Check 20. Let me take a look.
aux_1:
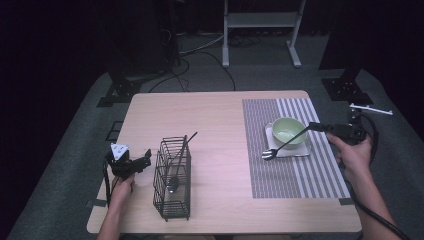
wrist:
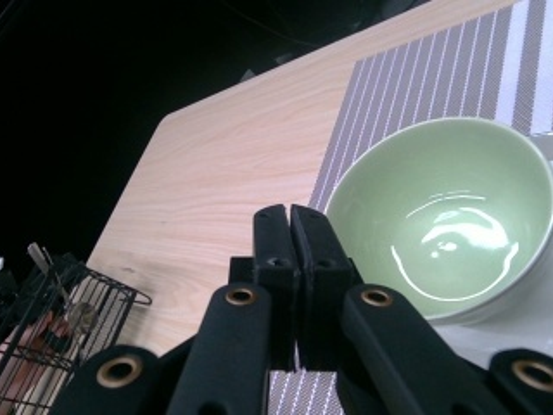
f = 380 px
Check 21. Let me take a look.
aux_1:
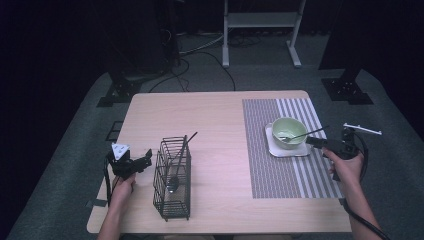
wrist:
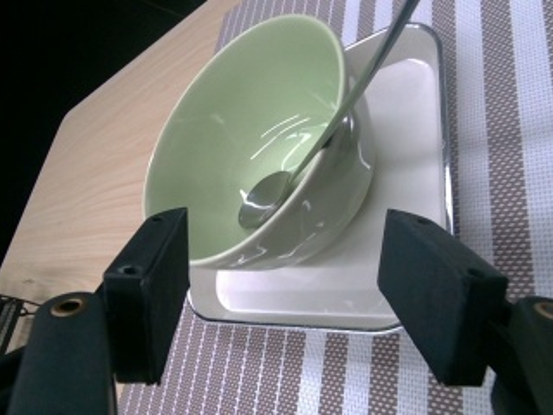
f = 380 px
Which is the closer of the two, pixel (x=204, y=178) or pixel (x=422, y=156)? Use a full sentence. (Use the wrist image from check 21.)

Comparing pixel (x=204, y=178) with pixel (x=422, y=156), the nearer to the camera is pixel (x=422, y=156).

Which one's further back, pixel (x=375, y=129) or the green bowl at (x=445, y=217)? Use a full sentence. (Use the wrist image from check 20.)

Of pixel (x=375, y=129) and the green bowl at (x=445, y=217), the more remote from the camera is pixel (x=375, y=129).

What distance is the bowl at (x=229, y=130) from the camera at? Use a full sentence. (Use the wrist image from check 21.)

The depth at the bowl at (x=229, y=130) is 21.8 cm.

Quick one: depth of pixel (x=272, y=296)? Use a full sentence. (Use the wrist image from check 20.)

Pixel (x=272, y=296) lies at roughly 7.9 cm from the camera.

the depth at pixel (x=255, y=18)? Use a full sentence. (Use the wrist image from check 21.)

In camera coordinates, pixel (x=255, y=18) has a depth of 34.2 cm.

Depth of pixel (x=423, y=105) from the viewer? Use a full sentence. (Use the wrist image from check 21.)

Pixel (x=423, y=105) lies at roughly 18.6 cm from the camera.

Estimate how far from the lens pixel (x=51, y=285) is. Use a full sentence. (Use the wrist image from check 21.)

The picture puts pixel (x=51, y=285) at a depth of 42.4 cm.

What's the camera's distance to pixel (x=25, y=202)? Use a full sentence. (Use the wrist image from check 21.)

Pixel (x=25, y=202) lies at roughly 116.3 cm from the camera.

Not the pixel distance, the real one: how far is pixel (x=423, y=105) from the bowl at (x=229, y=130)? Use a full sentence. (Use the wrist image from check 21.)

The Euclidean distance from pixel (x=423, y=105) to the bowl at (x=229, y=130) measures 10.4 cm.

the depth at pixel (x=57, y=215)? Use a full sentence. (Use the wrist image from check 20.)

Judging by eye, pixel (x=57, y=215) is 117.8 cm from the camera.

